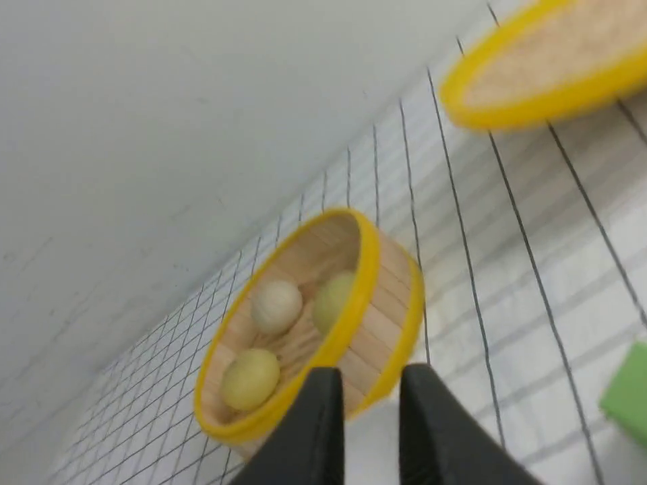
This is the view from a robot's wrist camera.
1. From this vantage point, how far off is the surface at [28, 415]? (Unit: centimetres) Reply in plain English.
Estimated at 121.9 cm.
2. please estimate depth for the surface at [138, 342]
(Unit: centimetres) Reply in plain English.
Its depth is about 109.1 cm.
3. hey which is further back, the surface at [73, 372] or the surface at [180, 431]
Reply in plain English.
The surface at [73, 372], it's more distant.
